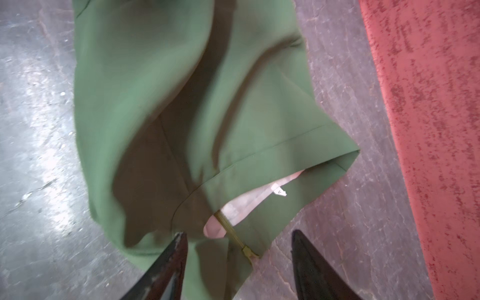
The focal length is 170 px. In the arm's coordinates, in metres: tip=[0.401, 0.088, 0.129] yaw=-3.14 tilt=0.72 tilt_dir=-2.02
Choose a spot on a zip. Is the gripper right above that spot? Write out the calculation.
Zip: pixel (231, 231)
Spot straight below the gripper: (206, 211)
Gap right in the picture ≈ 0.034 m
Gap up in the picture ≈ -0.026 m
Picture right, in the arm's axes = (cos(yaw), sin(yaw)) = (cos(-3.14), sin(-3.14)) = (-1.000, -0.002)
Picture up, in the arm's axes = (-sin(yaw), cos(yaw)) = (0.002, -1.000)
Move = gap right × picture right + gap up × picture up = 0.034 × (-1.000, -0.002) + (-0.026) × (0.002, -1.000) = (-0.034, 0.026) m
New position = tip + move = (0.401, 0.088) + (-0.034, 0.026) = (0.367, 0.114) m
Distance to move = √((-0.034)² + 0.026²) = 0.043 m
Lined up (within 0.02 m)? 0.043 ≥ 0.02, so no
